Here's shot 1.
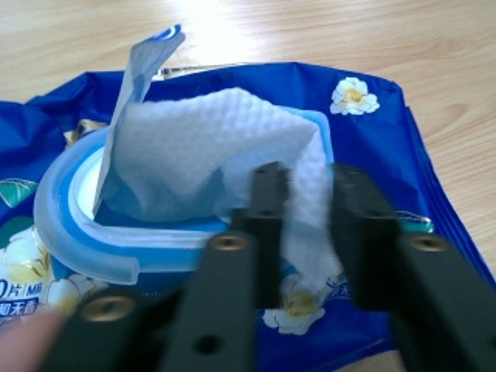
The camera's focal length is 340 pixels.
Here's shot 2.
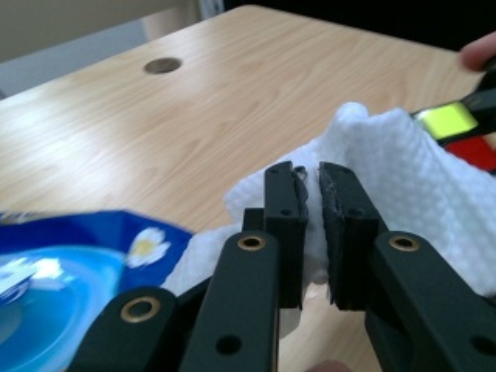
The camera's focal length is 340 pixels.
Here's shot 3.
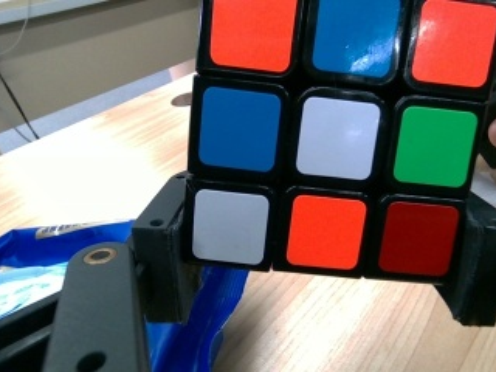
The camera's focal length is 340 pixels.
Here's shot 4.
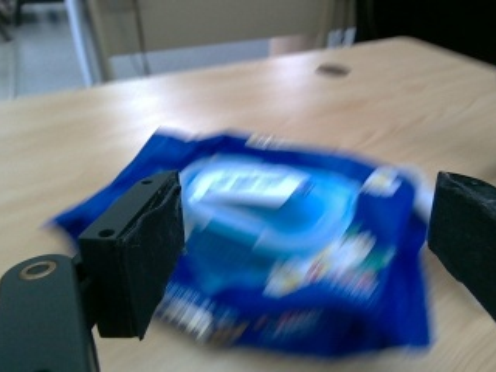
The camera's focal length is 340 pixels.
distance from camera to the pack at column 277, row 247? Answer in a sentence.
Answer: The pack at column 277, row 247 sits 6.7 in from the camera.
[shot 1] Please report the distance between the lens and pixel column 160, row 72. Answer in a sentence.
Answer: In camera coordinates, pixel column 160, row 72 has a depth of 8.9 in.
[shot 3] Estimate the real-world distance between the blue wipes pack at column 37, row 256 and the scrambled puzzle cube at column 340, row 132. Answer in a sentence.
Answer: distance from the blue wipes pack at column 37, row 256 to the scrambled puzzle cube at column 340, row 132 is roughly 8.4 in
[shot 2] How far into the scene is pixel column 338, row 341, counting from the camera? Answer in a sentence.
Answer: Measured from the camera, pixel column 338, row 341 is 7.0 in away.
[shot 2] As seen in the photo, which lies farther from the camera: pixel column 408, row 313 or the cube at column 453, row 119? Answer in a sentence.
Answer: Looking at pixel column 408, row 313 and the cube at column 453, row 119, the one further back is the cube at column 453, row 119.
